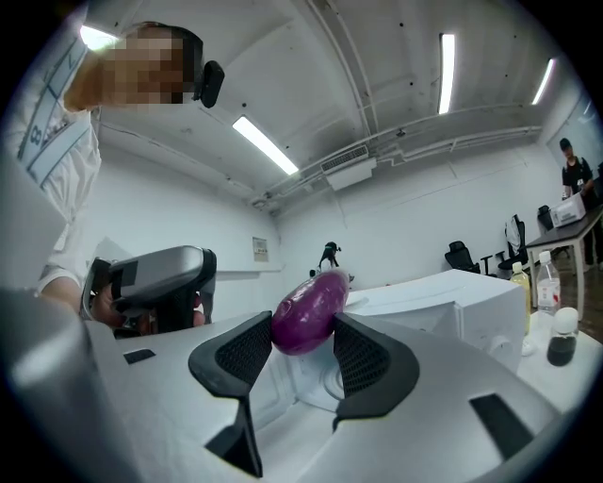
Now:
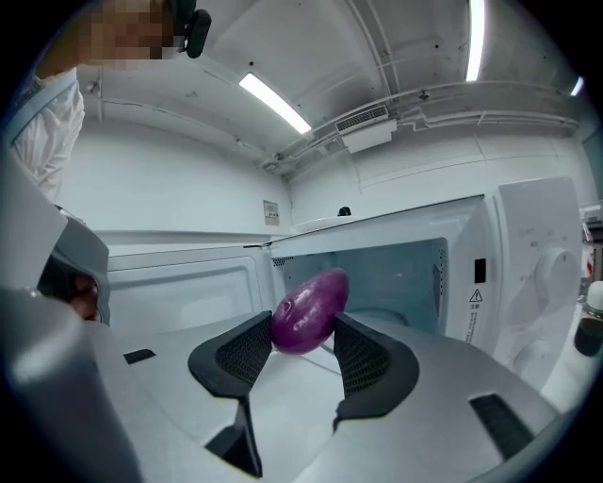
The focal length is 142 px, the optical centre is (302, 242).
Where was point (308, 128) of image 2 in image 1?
[295, 169]
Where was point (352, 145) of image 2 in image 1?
[336, 183]
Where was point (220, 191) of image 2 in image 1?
[210, 229]
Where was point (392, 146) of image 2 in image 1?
[373, 182]
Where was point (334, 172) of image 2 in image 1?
[319, 208]
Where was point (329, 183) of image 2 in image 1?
[315, 219]
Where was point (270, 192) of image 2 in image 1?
[259, 229]
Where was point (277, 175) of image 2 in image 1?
[265, 212]
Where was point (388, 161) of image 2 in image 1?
[370, 196]
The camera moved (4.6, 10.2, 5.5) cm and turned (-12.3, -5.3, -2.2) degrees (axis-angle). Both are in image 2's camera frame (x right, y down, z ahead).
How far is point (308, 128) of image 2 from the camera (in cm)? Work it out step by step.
Same point in image 1: (295, 169)
Lens distortion: too large to triangulate
Depth ≈ 180.6 cm
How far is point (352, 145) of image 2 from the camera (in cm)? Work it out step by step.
Same point in image 1: (336, 183)
Lens distortion: too large to triangulate
Depth ≈ 227.2 cm
